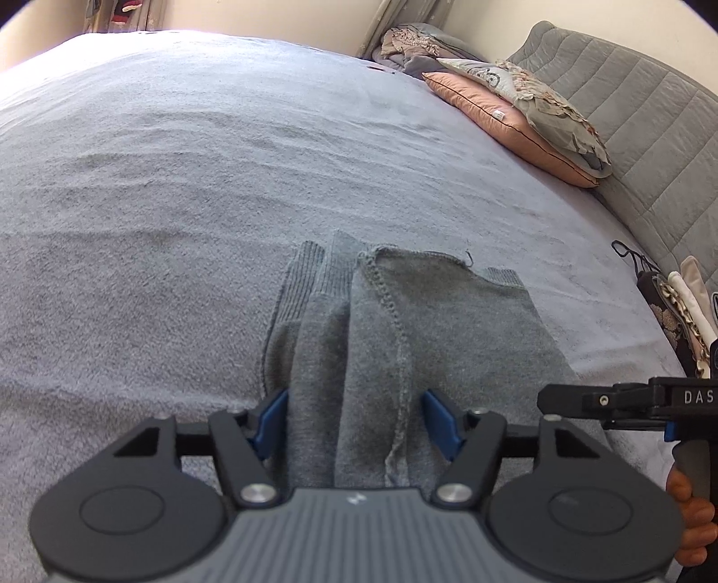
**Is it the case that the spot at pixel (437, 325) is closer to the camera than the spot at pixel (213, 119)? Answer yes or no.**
Yes.

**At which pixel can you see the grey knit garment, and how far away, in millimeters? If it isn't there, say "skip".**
(448, 322), 188 millimetres

